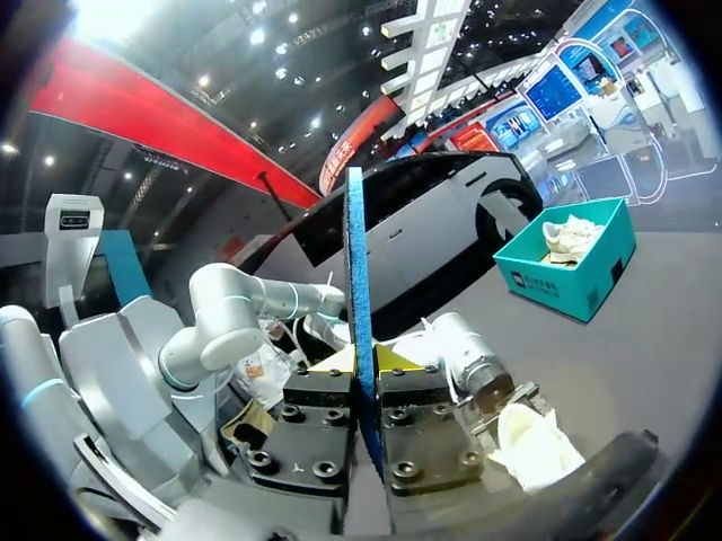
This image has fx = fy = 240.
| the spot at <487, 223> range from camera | 2572 mm |
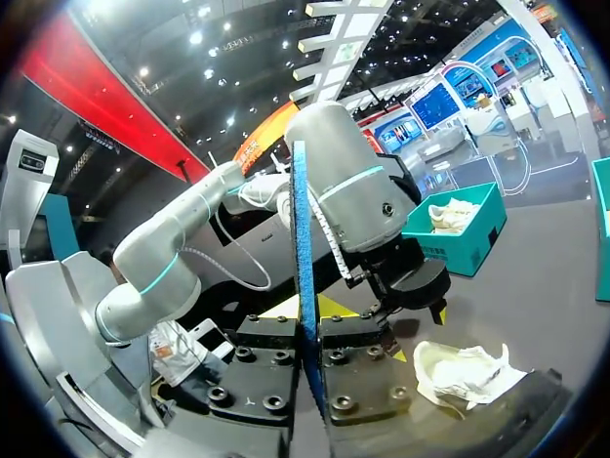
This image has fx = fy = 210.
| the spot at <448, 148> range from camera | 5066 mm |
